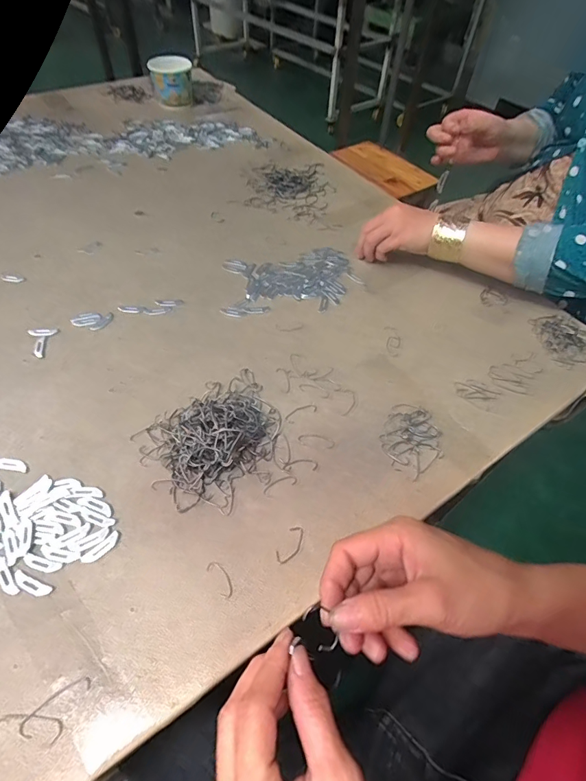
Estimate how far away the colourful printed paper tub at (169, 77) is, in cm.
91.3
